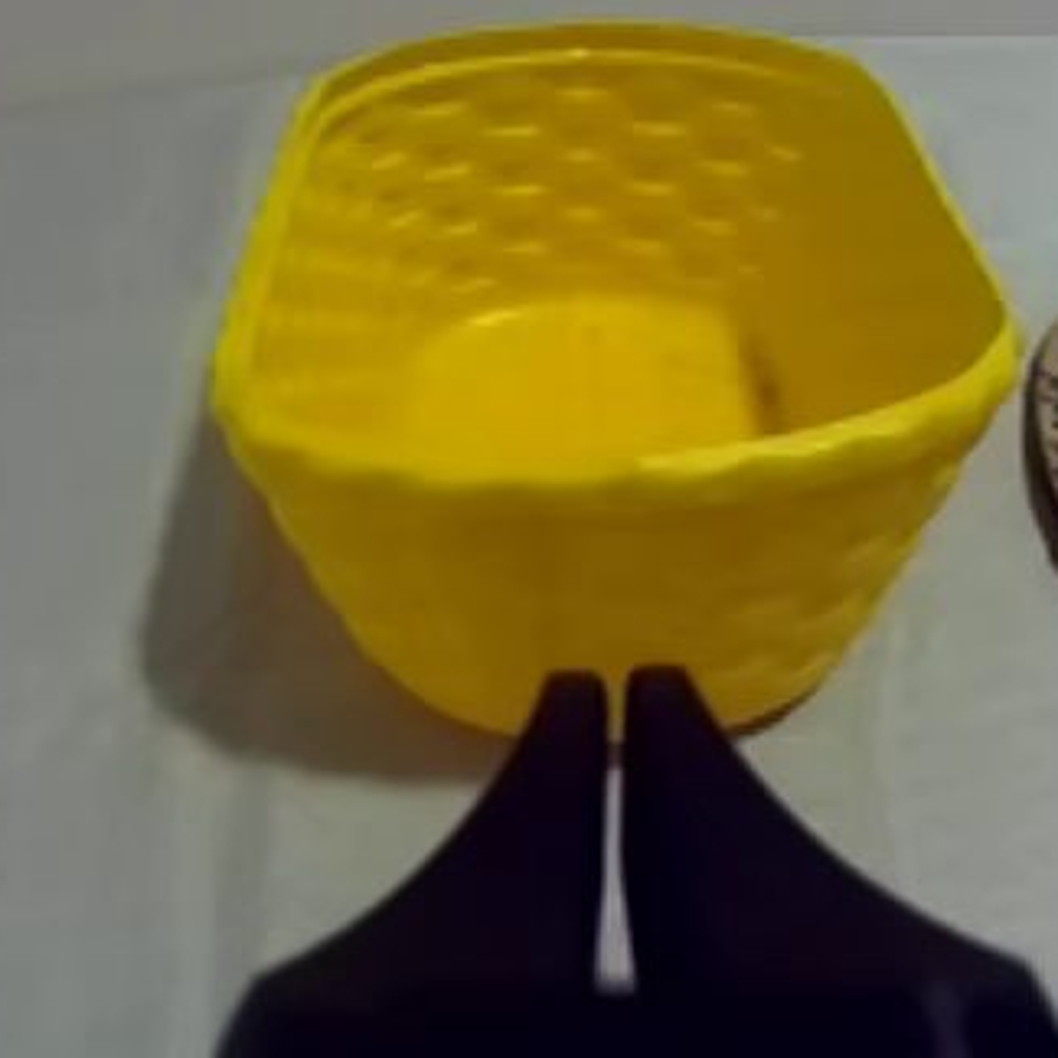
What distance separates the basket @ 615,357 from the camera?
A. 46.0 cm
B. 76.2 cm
A
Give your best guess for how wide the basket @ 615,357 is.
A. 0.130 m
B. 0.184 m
B
